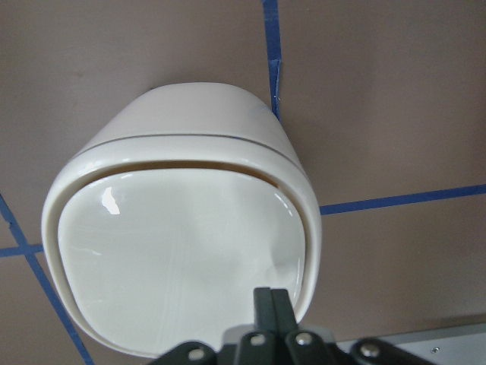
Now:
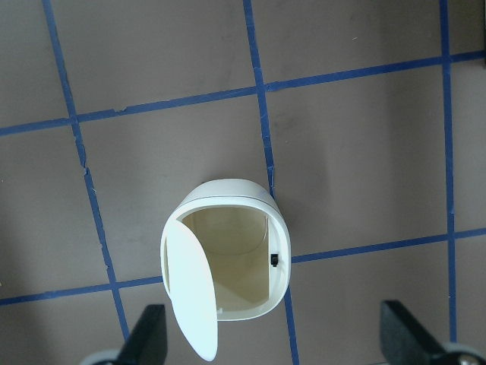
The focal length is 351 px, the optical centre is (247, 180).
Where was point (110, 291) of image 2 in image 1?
[22, 258]
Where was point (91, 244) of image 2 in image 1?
out of view
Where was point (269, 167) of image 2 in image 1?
[272, 61]
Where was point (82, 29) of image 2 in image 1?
out of view
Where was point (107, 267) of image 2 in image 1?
[9, 224]
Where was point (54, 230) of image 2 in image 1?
out of view
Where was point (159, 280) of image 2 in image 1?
hidden
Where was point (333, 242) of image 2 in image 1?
[369, 188]
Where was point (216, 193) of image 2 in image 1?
[161, 124]
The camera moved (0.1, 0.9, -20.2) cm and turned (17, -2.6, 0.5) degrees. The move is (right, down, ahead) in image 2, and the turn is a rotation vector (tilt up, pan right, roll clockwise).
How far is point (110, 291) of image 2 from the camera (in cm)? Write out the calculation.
Same point in image 1: (22, 258)
Lens distortion: small
Without the rotation = (22, 258) rotated by (-17, 2.6, -0.5) degrees = (20, 377)
Parallax in x = 20 − 110 = -90 px
Pixels from centre = 20 − 247 = -227 px
Depth = (focal length × move right − pixels from centre × move ahead) / parallax = (351 × 0.1 − (-227) × (-20.2)) / (-90) = (35.1 − 4585.4) / (-90) = -4550.3 / (-90) = 50.6 cm
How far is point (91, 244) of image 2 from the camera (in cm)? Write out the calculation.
Same point in image 1: out of view, so can't triangulate
Depth by eye ≈ 48.9 cm
